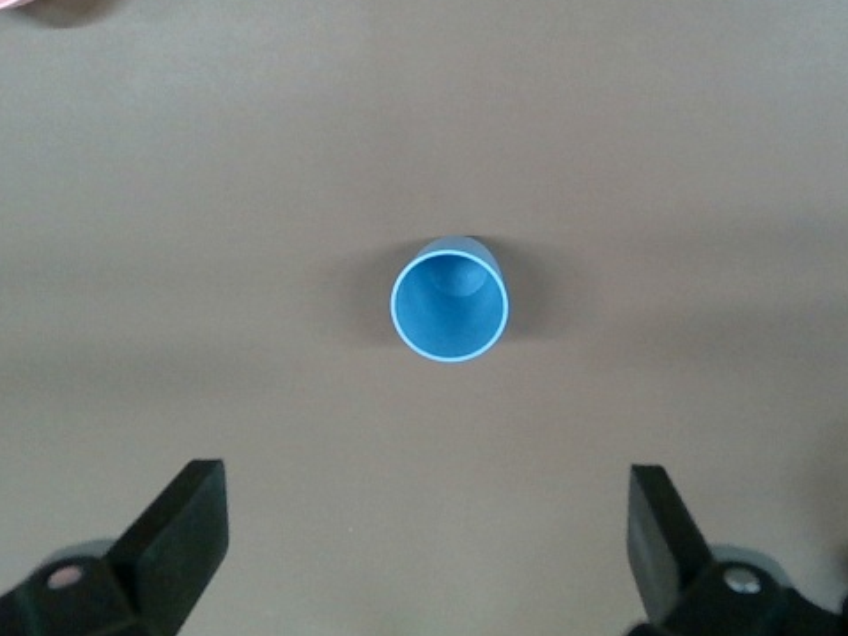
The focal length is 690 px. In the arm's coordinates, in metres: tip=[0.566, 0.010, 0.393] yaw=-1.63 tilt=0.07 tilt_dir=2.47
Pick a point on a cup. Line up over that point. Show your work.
Cup: pixel (448, 294)
Spot straight below the gripper: (479, 222)
Offset right in the picture: about -0.026 m
Offset up in the picture: about -0.059 m
Picture right, in the arm's axes = (cos(yaw), sin(yaw)) = (cos(-1.63), sin(-1.63)) = (-0.059, -0.998)
Picture up, in the arm's axes = (-sin(yaw), cos(yaw)) = (0.998, -0.059)
Move = offset right * picture right + offset up * picture up = -0.026 * (-0.059, -0.998) + (-0.059) * (0.998, -0.059) = (-0.057, 0.029) m
New position = tip + move = (0.566, 0.010) + (-0.057, 0.029) = (0.509, 0.039) m
Length of the move = sqrt((-0.057)^2 + 0.029^2) = 0.064 m
Lined up already (within 0.02 m)? 0.064 >= 0.02, so no
